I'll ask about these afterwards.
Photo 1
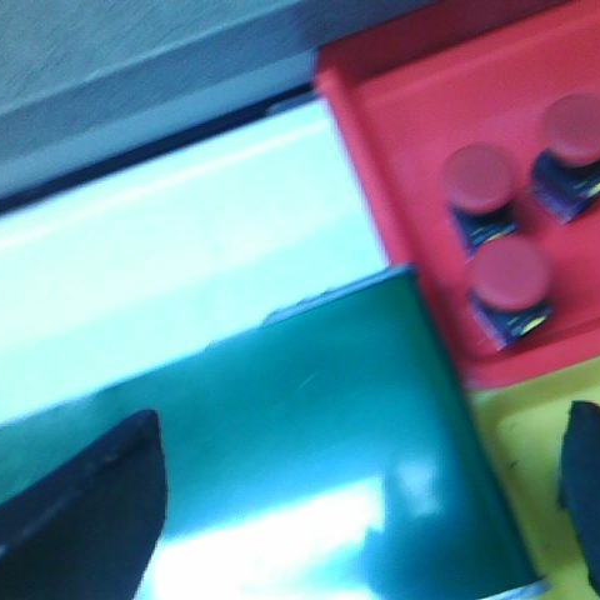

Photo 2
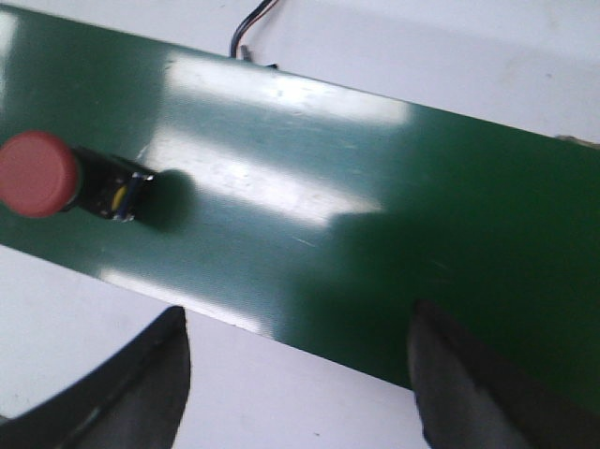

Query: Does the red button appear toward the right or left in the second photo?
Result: Left
